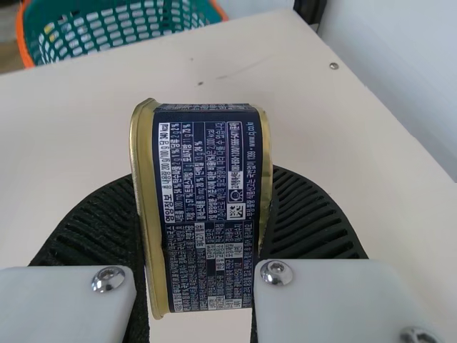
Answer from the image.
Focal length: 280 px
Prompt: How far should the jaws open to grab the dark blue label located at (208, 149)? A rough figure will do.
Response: 3 centimeters.

